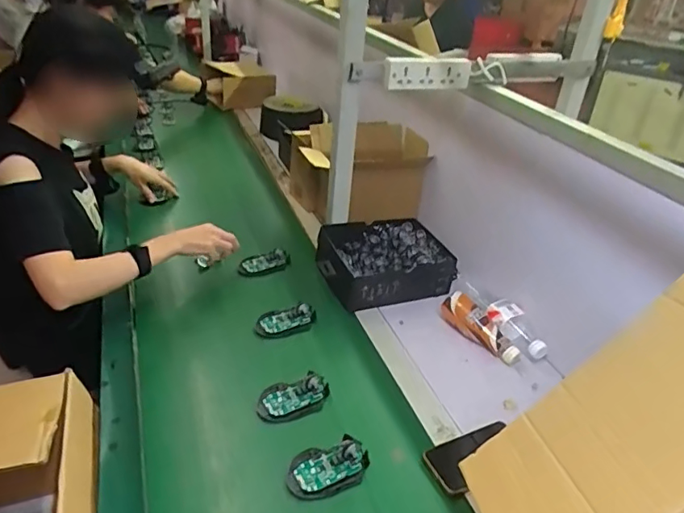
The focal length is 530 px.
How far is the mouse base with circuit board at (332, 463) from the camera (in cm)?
71.8
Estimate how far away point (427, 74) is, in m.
0.943
